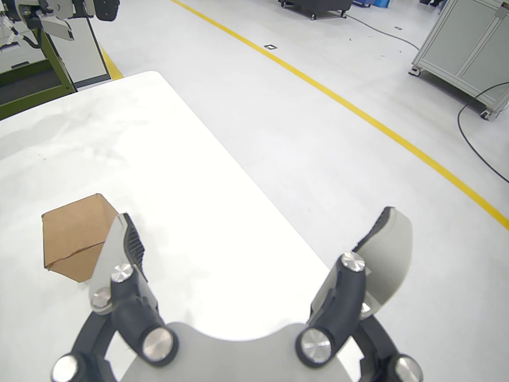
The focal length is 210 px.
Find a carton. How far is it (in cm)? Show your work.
Pixel: (75, 239)
Edges: (55, 271), (87, 196)
Size in pixels = √((87 - 55)² + (271 - 196)²) = 82 px
Physical size ≈ 10.3 cm
Depth = focal length × physical size / size in pixels = 210 × 10.3 / 82 = 26.4 cm
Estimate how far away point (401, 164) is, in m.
1.400
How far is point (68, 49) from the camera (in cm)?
109.0
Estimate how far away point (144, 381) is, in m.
0.048
